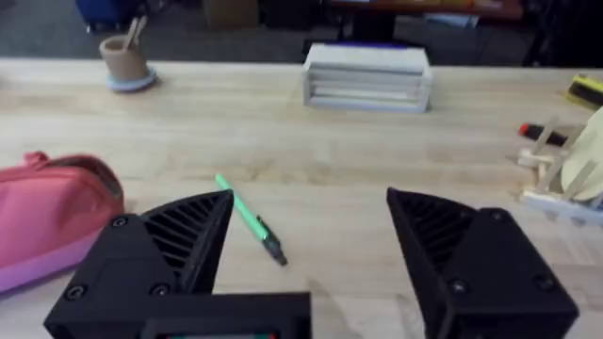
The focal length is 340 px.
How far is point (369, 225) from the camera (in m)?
0.356
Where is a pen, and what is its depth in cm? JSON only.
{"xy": [249, 219], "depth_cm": 35.2}
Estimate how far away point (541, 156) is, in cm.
40.7
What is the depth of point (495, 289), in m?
0.104
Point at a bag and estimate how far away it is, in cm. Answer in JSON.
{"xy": [52, 212], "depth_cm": 28.9}
